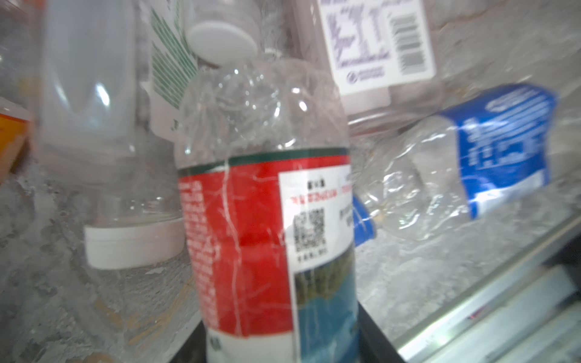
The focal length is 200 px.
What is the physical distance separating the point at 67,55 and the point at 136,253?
73 mm

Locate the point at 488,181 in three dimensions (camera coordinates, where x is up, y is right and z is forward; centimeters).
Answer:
(0.3, 10.4, 10.4)

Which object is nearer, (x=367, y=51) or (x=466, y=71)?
(x=367, y=51)

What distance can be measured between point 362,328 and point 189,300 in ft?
0.376

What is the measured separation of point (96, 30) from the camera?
0.074 meters

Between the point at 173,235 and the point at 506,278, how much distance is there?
223mm

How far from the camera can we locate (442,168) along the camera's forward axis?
0.350 feet

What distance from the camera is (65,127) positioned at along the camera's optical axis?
7.4 cm

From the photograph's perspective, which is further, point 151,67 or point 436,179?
point 436,179

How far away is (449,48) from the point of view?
0.145 m

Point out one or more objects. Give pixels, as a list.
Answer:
- red label (251,239)

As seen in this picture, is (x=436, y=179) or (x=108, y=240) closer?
(x=108, y=240)

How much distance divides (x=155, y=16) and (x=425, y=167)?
0.459 ft

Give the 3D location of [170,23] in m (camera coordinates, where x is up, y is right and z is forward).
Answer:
(0.068, -0.051, 0.090)

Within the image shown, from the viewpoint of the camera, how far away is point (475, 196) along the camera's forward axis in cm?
10.6

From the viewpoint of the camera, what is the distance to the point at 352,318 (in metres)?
0.065

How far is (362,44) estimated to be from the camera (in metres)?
0.100

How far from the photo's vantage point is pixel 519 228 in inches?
5.78
